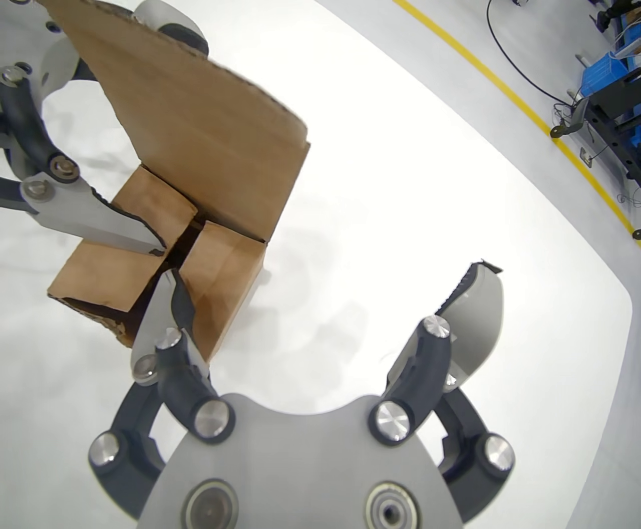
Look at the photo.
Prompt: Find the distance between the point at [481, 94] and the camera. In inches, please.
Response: 51 in.

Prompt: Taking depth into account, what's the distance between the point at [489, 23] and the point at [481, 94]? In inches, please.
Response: 32 in.

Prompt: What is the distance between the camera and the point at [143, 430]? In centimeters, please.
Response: 7 cm.

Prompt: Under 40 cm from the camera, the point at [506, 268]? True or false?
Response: True.

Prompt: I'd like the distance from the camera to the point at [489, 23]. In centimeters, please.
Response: 152 cm.

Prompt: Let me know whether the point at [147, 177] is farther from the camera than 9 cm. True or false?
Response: True.

